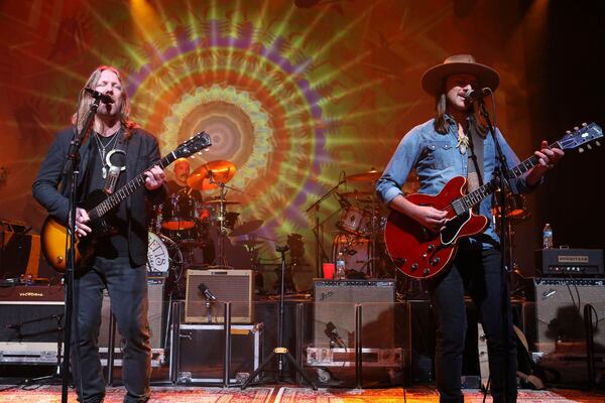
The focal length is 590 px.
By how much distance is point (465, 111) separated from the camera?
3.43 meters

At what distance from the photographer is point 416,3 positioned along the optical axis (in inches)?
394

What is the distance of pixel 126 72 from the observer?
995 centimetres

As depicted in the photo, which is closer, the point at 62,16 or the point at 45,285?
the point at 45,285

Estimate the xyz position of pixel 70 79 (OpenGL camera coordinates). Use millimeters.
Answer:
(-3905, 2059, -9898)

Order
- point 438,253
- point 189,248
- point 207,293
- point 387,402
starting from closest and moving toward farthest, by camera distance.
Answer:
point 438,253
point 387,402
point 207,293
point 189,248

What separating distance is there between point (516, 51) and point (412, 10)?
185 cm

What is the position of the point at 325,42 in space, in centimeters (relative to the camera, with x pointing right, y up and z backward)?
(39, 271, -1004)

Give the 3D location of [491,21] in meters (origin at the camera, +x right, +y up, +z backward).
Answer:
(3.15, 3.00, -9.81)

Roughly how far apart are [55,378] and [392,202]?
3655 millimetres

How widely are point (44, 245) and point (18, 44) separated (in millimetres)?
7304

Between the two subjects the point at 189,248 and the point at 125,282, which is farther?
the point at 189,248

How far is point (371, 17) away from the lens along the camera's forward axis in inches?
394

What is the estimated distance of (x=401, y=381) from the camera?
5.13m

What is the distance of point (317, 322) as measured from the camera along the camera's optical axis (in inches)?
207

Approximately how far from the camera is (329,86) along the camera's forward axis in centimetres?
998

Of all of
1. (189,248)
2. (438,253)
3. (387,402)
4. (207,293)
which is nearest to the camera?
(438,253)

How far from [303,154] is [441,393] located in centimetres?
707

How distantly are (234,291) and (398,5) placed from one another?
6395 mm

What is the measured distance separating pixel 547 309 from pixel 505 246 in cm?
247

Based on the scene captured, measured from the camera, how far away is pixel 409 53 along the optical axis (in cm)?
992

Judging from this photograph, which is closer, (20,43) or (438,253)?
(438,253)

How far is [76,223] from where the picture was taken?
3406 millimetres
